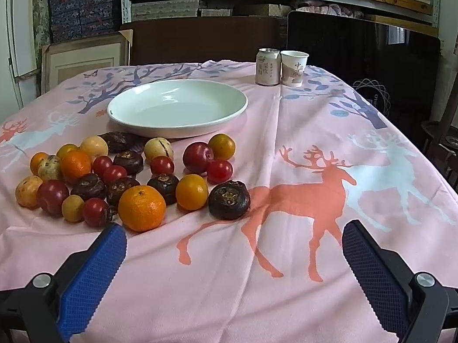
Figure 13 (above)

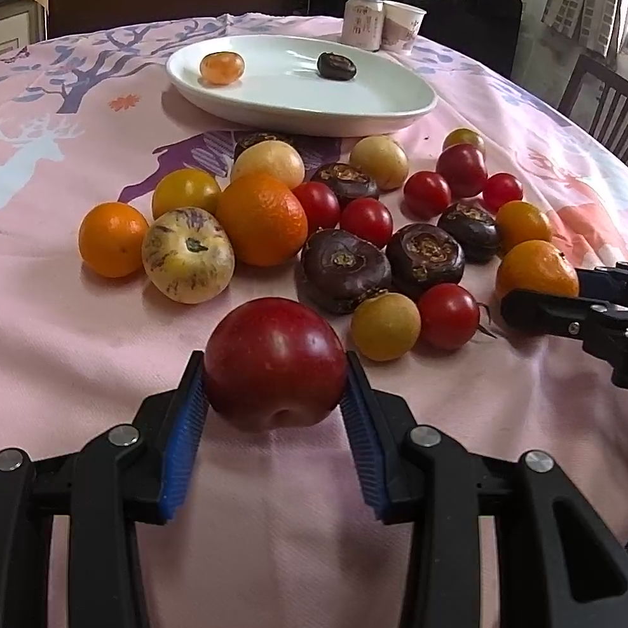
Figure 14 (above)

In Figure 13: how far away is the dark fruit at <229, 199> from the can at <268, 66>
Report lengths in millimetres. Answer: 475
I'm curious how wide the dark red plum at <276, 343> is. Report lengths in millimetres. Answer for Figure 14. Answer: 40
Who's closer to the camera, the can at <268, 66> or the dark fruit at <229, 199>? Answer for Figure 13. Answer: dark fruit
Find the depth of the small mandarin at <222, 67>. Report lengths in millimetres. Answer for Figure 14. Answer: 333
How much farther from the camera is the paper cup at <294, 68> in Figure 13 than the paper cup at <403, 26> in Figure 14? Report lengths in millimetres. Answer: 127
